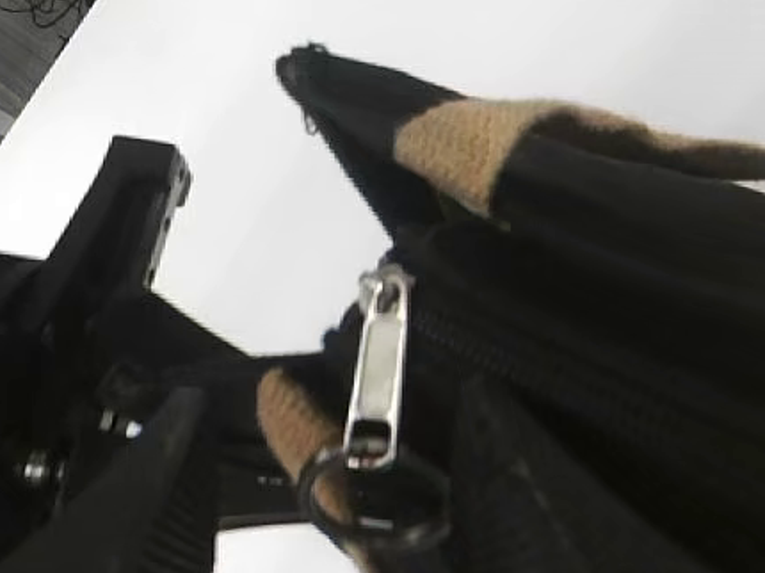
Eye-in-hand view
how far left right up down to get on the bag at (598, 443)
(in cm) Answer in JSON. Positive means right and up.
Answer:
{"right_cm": 3.2, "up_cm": 1.0}
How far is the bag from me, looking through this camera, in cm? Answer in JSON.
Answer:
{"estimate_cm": 10.7}
